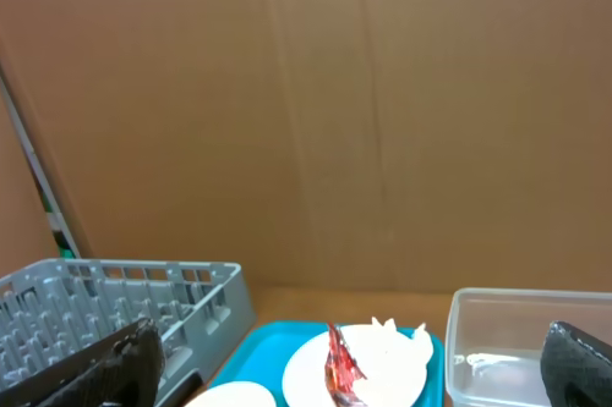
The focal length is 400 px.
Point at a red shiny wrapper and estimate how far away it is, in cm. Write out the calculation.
Location: (342, 369)
Edges: (325, 375), (355, 360)
Apparent span = √((355 - 325)² + (375 - 360)²) = 34 px
Actual span ≈ 4.5 cm
Distance from the camera = focal length · actual span / apparent span = 400 · 4.5 / 34 = 52.9 cm
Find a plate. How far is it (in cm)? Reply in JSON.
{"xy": [398, 380], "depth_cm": 49.9}
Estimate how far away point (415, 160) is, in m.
0.628
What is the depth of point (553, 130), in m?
0.553
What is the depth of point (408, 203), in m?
0.659
